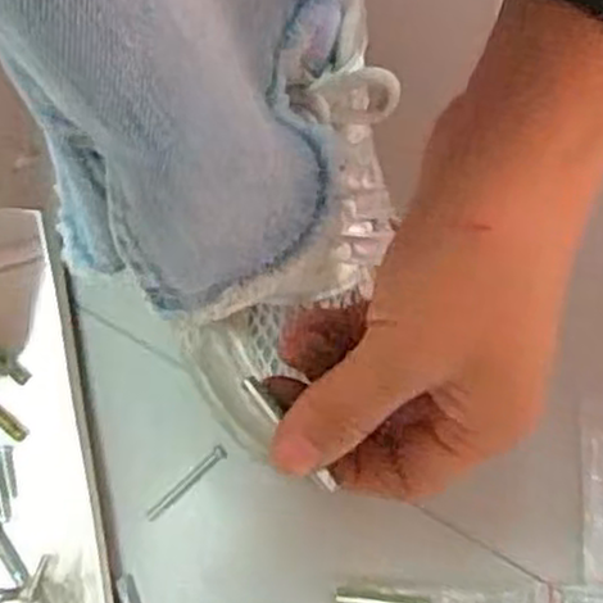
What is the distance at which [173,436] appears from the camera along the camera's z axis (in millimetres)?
392

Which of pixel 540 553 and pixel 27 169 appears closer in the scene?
pixel 540 553

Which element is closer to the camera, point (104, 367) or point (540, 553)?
point (540, 553)

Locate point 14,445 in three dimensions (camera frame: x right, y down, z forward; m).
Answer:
(-0.114, 0.057, 0.395)

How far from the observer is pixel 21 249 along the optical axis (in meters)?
0.407

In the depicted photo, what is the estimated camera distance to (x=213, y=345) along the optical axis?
36.5 centimetres

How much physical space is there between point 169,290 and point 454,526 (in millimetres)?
195

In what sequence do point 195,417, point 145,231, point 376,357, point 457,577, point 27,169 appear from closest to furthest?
point 145,231 → point 376,357 → point 457,577 → point 195,417 → point 27,169

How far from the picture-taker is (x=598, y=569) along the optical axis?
35.1 cm

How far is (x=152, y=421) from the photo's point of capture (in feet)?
1.297

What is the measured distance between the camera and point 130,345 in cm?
40.7

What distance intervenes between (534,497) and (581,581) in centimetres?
3.5

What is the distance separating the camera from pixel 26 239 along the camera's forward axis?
0.407 meters

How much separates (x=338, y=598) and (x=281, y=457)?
11.8cm

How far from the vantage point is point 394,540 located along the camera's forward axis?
0.365m

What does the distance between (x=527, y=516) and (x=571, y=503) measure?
1.8 cm

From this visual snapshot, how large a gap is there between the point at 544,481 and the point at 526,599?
0.149 feet

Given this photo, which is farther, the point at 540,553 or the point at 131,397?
the point at 131,397

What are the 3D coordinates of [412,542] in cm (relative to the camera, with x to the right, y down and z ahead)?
(4.2, 9.1, 36.4)

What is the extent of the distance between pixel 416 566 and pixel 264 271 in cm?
17.7

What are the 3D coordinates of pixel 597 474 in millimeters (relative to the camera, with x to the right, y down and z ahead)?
(115, 67, 366)

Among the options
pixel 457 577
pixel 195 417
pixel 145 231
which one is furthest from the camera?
pixel 195 417

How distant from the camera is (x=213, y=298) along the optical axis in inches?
8.81
